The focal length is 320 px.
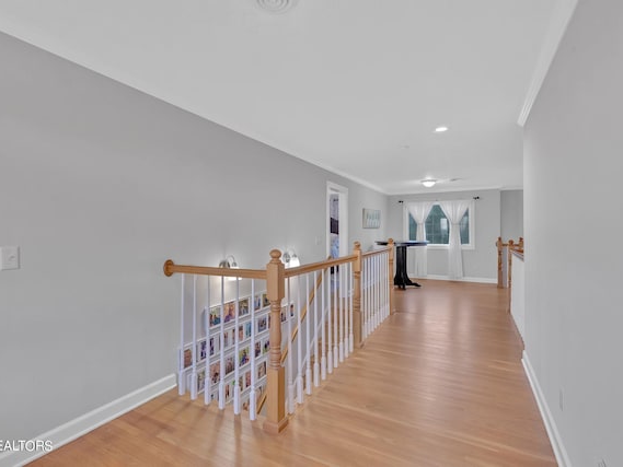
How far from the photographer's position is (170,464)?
65.3 inches

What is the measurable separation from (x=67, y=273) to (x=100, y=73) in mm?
1273

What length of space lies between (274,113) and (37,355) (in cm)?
241

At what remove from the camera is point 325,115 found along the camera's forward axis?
2.96m

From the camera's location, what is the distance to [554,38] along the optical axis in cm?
173

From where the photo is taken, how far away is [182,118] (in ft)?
8.55

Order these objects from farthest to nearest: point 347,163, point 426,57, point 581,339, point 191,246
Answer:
point 347,163 → point 191,246 → point 426,57 → point 581,339

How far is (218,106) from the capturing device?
8.96 feet

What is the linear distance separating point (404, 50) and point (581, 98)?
95cm

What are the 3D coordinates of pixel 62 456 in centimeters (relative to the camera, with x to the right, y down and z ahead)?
(-136, 122, 173)

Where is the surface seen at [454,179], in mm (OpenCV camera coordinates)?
(2850, -1070, 6469)

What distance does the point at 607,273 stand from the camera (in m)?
1.14

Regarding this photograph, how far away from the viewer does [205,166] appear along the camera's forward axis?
2.83 meters

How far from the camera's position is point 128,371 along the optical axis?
7.14 ft

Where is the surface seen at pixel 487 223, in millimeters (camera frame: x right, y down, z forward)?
(4107, -232, 7600)

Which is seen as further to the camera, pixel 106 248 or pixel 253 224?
pixel 253 224

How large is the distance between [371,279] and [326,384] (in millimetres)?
1643

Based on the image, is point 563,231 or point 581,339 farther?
point 563,231

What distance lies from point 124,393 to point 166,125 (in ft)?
6.41

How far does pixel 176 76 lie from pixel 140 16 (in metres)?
0.60

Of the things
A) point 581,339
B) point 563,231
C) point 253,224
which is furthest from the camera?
point 253,224

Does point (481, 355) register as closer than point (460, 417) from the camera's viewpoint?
No

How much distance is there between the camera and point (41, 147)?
5.73 feet
